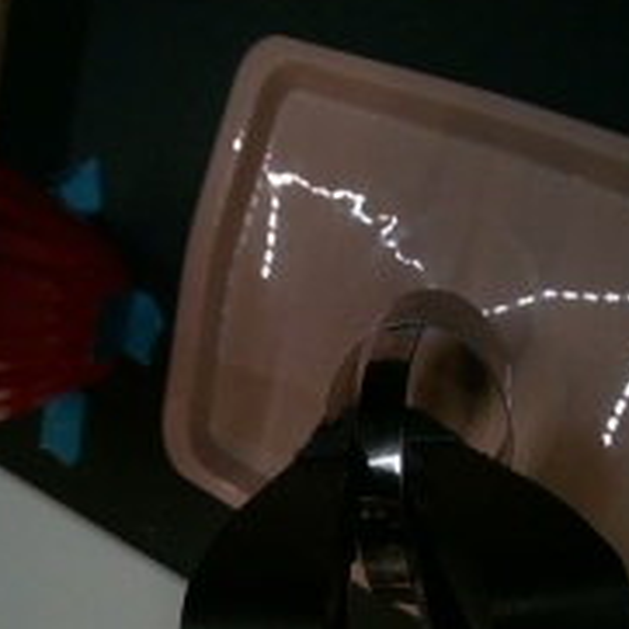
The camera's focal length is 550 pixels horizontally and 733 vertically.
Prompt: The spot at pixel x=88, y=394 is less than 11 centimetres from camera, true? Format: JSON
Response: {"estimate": false}

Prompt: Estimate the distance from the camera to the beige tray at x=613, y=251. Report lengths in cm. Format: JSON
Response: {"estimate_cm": 19.3}

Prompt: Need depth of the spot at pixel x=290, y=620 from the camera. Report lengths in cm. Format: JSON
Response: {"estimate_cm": 7.0}

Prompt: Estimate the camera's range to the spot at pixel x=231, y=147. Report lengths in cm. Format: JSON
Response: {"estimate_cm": 23.9}

